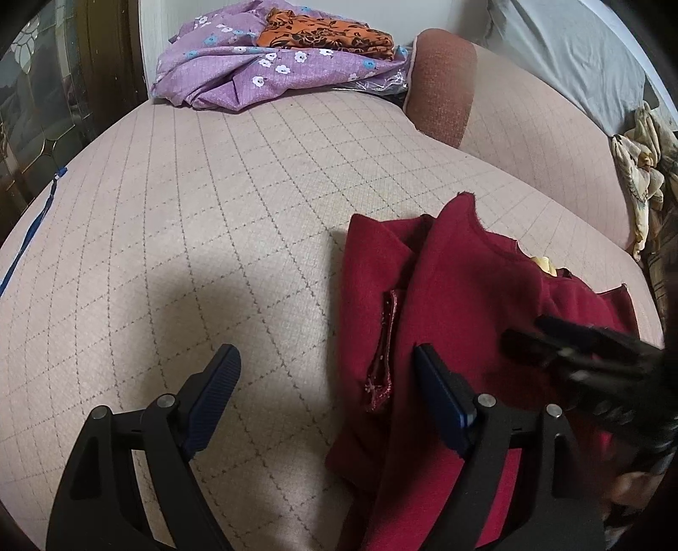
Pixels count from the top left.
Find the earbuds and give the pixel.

I can't see the earbuds here.

What's the distance from my viewpoint to the brown-ended bolster at <440, 85>? A rough figure will do.

It's 13 in away.

Where in the image do you see a beige checked bed cover, and how far from the camera (in inches)?

<211, 203>, 8 in

Tell me the distance from the viewpoint to the dark red garment at <448, 305>. A rough figure will do.

Roughly 6 in.

Between the spot at <412, 64> and the spot at <349, 88>, what's the distance? A rough figure will do.

5 in or so.

Check whether the distance from the camera to the purple flowered cloth at <254, 71> exceeds 8 in. Return a boolean.

true

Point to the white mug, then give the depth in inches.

I don't see the white mug anywhere in the frame.

